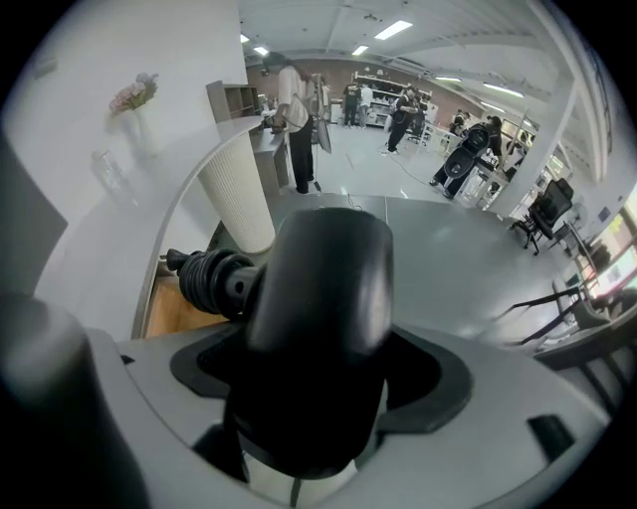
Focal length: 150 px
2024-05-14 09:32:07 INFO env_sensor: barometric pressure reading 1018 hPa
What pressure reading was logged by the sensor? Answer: 1018 hPa
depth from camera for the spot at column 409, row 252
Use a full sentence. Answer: The spot at column 409, row 252 appears at a camera distance of 1.01 m.
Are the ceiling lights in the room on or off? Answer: The ceiling lights are on.
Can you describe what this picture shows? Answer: A fisheye view past a dark device in the foreground shows a bright, white-walled workspace with a curved counter, office chairs and several people standing in the background.
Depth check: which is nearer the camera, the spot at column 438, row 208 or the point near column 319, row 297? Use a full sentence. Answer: Of the two, the spot at column 438, row 208 and the point near column 319, row 297, the one nearest the camera is the point near column 319, row 297.
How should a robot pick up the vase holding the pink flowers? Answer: Gently, by the vase, keeping it upright.
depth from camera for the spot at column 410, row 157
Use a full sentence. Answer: The spot at column 410, row 157 sits 2.82 m from the camera.
